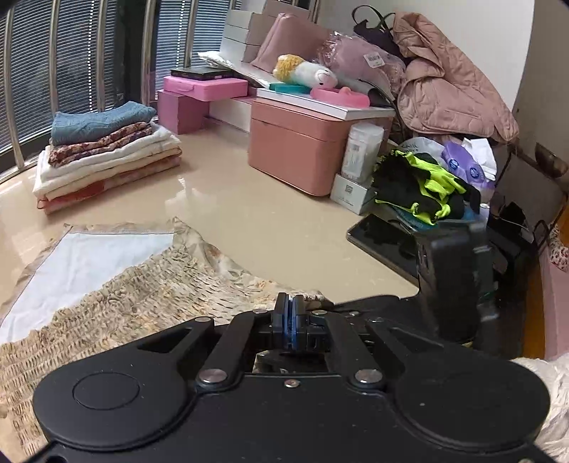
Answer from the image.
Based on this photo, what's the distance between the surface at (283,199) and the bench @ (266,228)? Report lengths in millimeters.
Roughly 81 mm in a straight line.
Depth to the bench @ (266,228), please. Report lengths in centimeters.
The depth is 35.6 cm.
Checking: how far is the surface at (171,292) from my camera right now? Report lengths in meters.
I'd estimate 0.247 m.
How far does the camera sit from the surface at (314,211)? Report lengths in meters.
About 0.404 m from the camera.
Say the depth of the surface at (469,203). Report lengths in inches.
I'd estimate 14.4 in.
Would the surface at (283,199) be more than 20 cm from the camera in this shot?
yes
